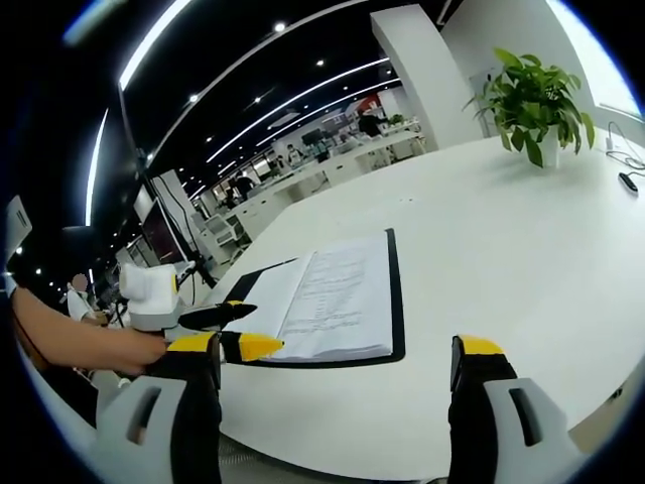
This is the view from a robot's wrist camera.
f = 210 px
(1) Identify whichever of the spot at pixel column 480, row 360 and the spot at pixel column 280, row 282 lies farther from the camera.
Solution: spot at pixel column 280, row 282
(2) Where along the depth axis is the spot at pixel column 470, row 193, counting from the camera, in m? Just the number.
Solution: 0.443
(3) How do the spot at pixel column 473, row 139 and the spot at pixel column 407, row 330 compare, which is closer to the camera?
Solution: spot at pixel column 407, row 330
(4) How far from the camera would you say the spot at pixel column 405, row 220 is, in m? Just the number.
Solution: 0.481
